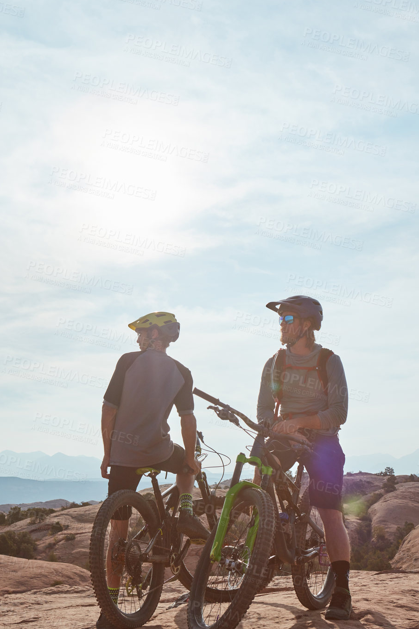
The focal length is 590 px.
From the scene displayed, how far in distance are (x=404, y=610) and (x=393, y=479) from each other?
102 feet

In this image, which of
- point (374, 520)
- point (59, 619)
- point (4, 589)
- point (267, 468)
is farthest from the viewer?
point (374, 520)

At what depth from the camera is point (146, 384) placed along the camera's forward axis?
604 cm

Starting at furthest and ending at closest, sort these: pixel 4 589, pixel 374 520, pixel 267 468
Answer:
1. pixel 374 520
2. pixel 4 589
3. pixel 267 468

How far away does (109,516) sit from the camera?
525 centimetres

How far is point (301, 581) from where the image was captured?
5544mm

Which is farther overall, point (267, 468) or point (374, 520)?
point (374, 520)

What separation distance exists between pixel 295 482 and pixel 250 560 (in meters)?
1.59

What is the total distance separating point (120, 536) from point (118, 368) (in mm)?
1587

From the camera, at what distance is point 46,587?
11.9m

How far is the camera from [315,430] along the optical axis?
18.3 feet

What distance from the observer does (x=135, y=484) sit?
609 centimetres

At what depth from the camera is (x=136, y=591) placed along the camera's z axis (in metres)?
5.79

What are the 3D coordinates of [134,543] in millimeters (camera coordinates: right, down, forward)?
(-706, 2151, 5685)

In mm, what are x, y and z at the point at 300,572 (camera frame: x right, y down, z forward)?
(815, 2316, 5491)

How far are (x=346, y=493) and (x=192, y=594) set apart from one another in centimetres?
3009

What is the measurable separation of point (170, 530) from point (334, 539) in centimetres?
163

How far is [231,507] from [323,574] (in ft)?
6.01

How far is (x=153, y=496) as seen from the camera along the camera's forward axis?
23.1 ft

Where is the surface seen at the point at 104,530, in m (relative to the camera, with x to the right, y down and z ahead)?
(-0.89, 1.83, 5.14)

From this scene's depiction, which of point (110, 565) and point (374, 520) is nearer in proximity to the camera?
point (110, 565)

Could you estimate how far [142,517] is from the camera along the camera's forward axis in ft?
19.6
